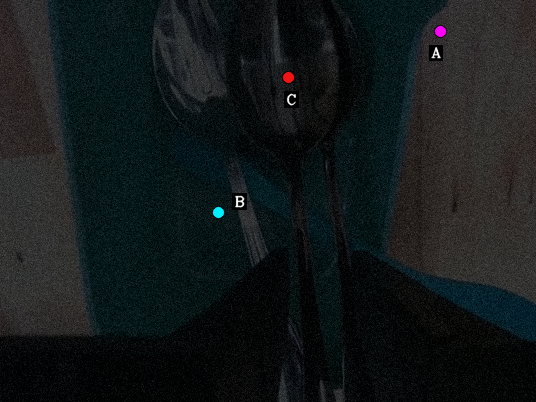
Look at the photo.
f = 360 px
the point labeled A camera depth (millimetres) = 147
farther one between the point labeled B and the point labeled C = point labeled B
